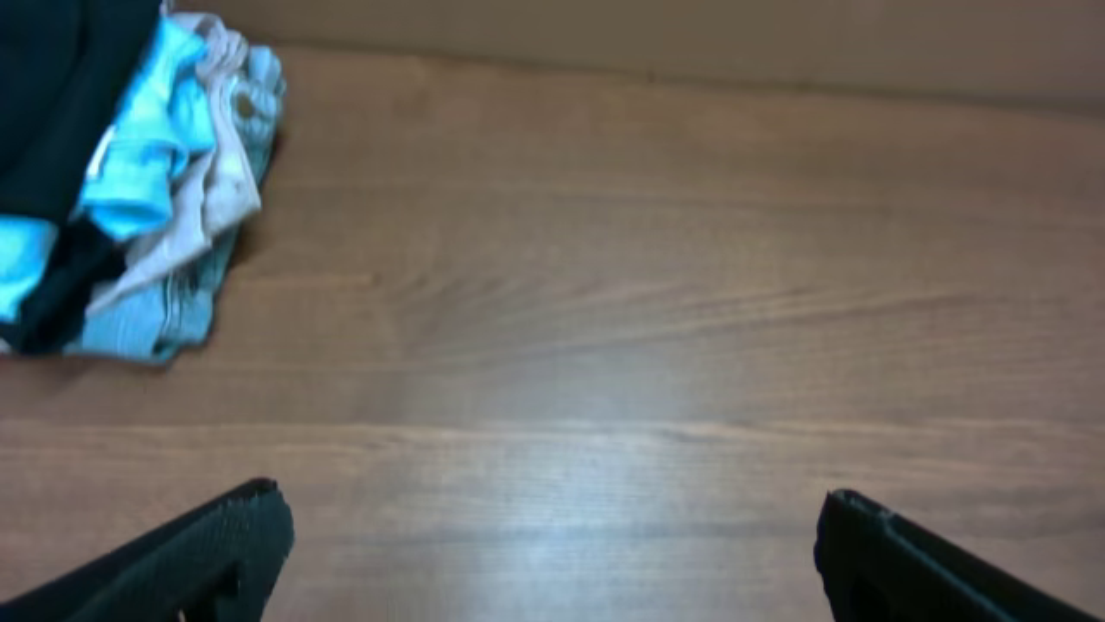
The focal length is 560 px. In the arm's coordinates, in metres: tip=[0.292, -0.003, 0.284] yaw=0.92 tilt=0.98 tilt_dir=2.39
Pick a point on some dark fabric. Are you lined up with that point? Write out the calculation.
Dark fabric: at (87, 258)
Going straight down, the gripper lands at: (484, 597)
Gap right in the image ≈ -0.245 m
Gap up in the image ≈ 0.169 m
Image right, in the arm's axes = (cos(yaw), sin(yaw)) = (cos(0.92), sin(0.92)) = (0.606, 0.796)
Image up, in the arm's axes = (-sin(yaw), cos(yaw)) = (-0.796, 0.606)
Move = gap right × image right + gap up × image up = -0.245 × (0.606, 0.796) + 0.169 × (-0.796, 0.606) = (-0.283, -0.093) m
Target = tip + move = (0.292, -0.003) + (-0.283, -0.093) = (0.009, -0.096) m
Length of the move = √((-0.283)² + (-0.093)²) = 0.298 m
Lined up (within 0.02 m)? 0.298 ≥ 0.02, so no
